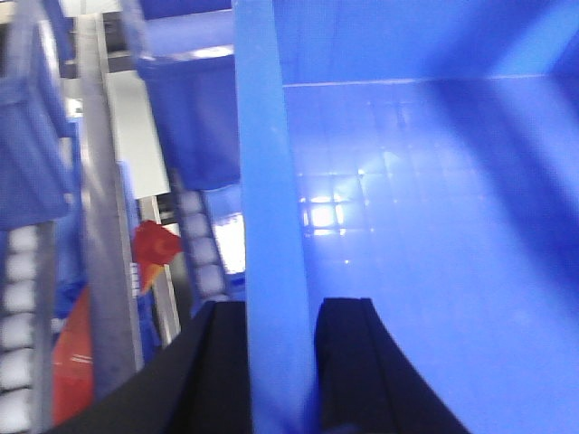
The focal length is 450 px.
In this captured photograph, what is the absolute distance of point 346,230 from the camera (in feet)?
0.958

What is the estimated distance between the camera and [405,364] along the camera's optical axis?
85mm

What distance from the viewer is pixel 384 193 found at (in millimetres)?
306

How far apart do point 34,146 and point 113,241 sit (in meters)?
0.119

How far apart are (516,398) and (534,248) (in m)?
0.097

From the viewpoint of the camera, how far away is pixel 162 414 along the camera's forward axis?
0.069 meters

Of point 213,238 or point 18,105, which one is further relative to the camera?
point 213,238

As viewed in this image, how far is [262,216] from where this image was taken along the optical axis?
0.355 ft

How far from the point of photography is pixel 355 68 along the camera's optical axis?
0.337 m

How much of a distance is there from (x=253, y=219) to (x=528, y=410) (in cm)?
22.9

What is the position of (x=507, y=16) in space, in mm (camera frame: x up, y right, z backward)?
(145, 184, -363)

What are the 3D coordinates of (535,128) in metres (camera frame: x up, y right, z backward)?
(0.054, 0.201, -0.353)

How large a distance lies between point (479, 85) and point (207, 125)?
25.1 centimetres

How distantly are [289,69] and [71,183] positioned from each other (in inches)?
11.36

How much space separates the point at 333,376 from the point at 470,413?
20.5cm

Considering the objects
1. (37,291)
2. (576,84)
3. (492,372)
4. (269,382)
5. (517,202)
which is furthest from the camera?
(37,291)

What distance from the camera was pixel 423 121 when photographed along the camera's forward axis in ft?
1.097

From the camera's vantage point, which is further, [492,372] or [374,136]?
[374,136]

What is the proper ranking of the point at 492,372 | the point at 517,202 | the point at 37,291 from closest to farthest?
the point at 492,372 → the point at 517,202 → the point at 37,291

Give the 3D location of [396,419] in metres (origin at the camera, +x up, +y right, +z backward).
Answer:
(-0.036, 0.019, -0.072)

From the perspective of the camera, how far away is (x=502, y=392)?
0.253 m

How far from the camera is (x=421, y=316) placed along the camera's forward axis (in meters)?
0.261
